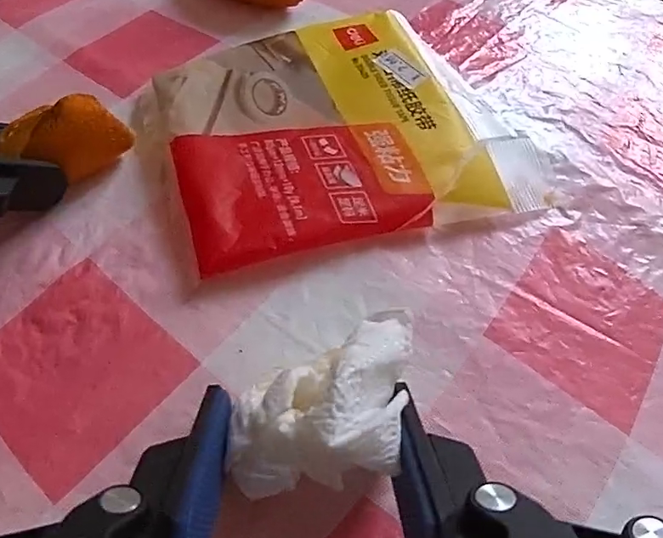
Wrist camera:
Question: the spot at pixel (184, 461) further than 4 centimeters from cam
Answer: yep

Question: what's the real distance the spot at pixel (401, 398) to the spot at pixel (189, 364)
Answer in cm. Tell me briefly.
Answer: About 6.1 centimeters, straight-line.

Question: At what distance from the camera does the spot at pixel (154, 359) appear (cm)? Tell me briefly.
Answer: It's roughly 13.6 centimeters from the lens.

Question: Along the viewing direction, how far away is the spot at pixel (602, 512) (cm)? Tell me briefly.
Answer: It's roughly 11.6 centimeters from the lens.

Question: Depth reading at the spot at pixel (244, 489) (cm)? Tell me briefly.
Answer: Somewhere near 10.8 centimeters.

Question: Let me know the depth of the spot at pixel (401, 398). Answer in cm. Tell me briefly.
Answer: Somewhere near 10.6 centimeters.

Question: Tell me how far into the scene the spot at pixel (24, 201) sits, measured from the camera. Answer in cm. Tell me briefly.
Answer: Roughly 14.9 centimeters from the viewpoint.

